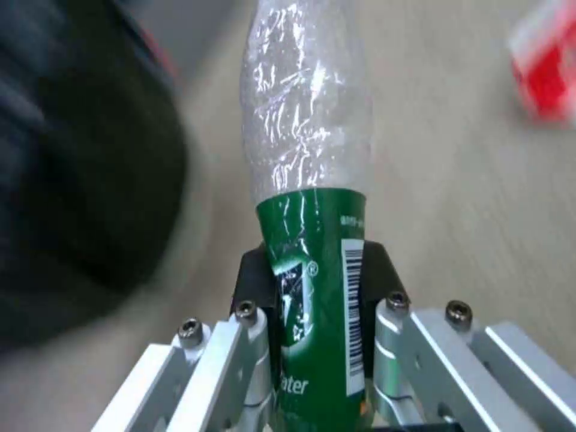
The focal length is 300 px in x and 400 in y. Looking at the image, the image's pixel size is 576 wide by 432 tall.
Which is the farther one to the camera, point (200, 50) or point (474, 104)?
point (200, 50)

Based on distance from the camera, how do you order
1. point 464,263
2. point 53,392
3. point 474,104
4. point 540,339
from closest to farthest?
point 540,339, point 464,263, point 474,104, point 53,392

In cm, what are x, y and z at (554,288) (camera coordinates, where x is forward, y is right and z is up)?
(29.4, 26.7, -5.7)

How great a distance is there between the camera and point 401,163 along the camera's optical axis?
0.421 m

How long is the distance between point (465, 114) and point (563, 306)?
0.685 ft

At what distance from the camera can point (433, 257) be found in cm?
35.4

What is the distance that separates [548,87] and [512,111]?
5.9 cm

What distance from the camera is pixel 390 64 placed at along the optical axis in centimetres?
49.7

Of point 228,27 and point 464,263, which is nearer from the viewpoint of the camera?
point 464,263

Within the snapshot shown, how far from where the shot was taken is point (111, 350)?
1.801 ft

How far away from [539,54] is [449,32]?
18.6 centimetres

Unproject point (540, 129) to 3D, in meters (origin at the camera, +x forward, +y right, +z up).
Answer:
(0.355, 0.306, 0.075)

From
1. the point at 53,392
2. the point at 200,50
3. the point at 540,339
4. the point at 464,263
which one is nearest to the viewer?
the point at 540,339

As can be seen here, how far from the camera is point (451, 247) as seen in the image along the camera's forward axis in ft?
1.150

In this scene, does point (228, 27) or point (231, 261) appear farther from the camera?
point (228, 27)

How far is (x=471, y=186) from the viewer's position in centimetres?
36.5

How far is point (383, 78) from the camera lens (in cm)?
49.3

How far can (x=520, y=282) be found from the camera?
30.8cm

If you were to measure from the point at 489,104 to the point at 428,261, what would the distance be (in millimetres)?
189

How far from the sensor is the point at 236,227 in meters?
0.515

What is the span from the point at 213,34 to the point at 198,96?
13.5 cm

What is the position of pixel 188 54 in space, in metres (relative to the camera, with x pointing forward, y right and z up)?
(0.735, -0.250, 0.296)

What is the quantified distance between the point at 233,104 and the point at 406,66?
357mm
